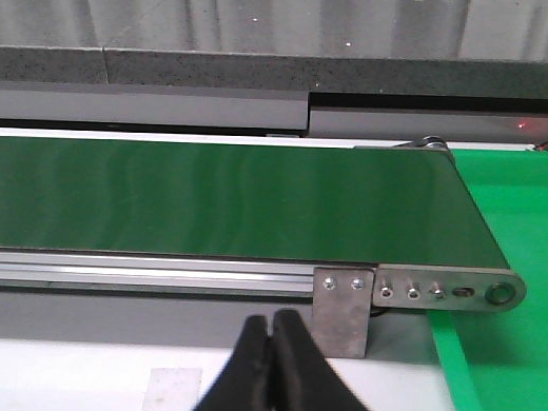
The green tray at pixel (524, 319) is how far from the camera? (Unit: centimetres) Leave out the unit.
35.1
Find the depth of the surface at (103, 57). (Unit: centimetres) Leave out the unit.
55.6
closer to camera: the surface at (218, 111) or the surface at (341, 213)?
surface at (341, 213)
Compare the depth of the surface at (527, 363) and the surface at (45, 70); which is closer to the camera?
surface at (527, 363)
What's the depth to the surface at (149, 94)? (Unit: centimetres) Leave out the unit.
59.5
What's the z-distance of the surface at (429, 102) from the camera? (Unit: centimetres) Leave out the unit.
58.8
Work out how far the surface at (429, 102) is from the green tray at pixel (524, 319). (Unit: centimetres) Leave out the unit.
30.5
